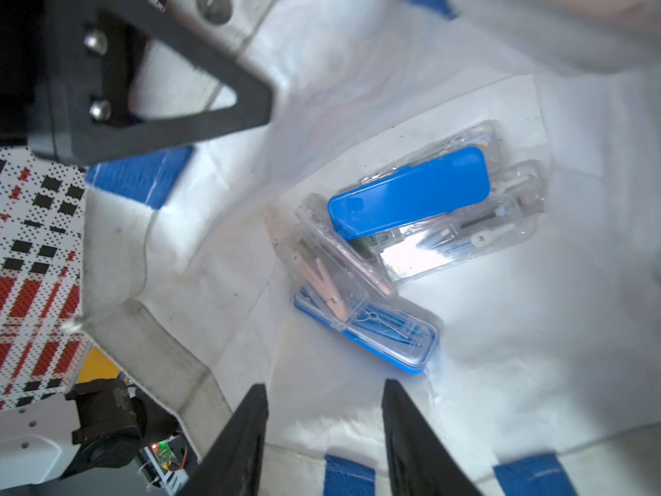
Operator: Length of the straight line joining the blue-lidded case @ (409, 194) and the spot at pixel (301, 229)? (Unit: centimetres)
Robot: 13.1 cm
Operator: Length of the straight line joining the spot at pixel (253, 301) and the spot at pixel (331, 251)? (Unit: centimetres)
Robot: 10.8 cm
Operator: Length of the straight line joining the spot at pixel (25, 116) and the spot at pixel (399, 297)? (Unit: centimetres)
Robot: 30.7 cm
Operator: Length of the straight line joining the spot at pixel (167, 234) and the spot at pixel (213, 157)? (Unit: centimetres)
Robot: 5.3 cm
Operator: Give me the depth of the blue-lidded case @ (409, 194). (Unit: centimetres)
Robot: 28.0 cm
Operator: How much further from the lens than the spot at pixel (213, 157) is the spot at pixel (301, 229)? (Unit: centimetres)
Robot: 20.1 cm
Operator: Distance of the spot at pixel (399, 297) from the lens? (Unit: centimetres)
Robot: 31.7 cm
